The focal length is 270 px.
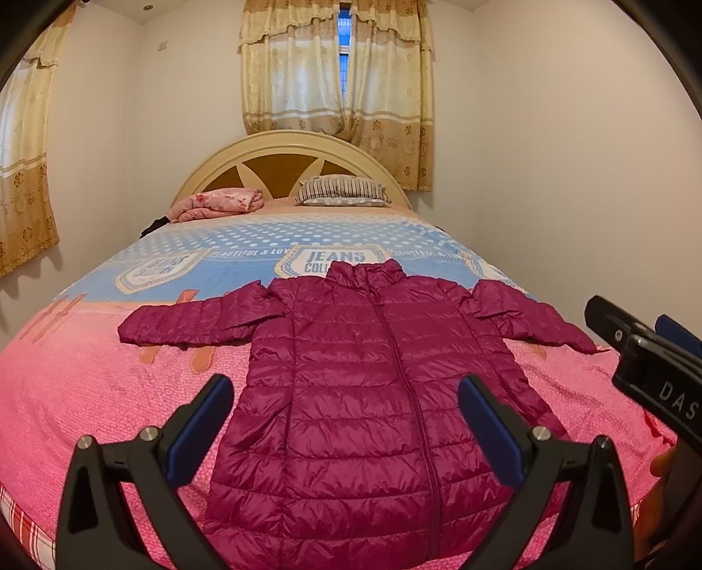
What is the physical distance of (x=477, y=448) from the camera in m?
0.23

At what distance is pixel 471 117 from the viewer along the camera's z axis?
61.19 inches

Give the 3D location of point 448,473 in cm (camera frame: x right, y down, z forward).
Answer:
(10.4, 17.5, 21.0)

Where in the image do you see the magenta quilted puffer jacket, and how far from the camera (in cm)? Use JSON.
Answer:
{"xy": [365, 395], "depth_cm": 30.1}

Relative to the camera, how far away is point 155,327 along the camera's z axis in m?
0.40

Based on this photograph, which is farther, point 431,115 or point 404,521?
point 431,115

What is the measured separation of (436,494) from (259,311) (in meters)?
0.36

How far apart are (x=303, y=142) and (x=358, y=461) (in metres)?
1.85

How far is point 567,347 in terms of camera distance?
37.4 cm

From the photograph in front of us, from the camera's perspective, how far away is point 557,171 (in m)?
1.03

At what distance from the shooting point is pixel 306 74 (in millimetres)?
1439

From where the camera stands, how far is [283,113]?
1553mm

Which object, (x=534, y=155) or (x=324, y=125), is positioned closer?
(x=534, y=155)

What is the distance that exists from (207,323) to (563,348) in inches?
25.68

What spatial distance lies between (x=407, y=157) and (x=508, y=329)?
1683 mm

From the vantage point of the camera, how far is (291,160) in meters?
1.64

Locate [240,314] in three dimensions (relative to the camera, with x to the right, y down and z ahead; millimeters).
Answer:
(-169, 28, 421)

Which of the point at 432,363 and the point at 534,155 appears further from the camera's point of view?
the point at 534,155
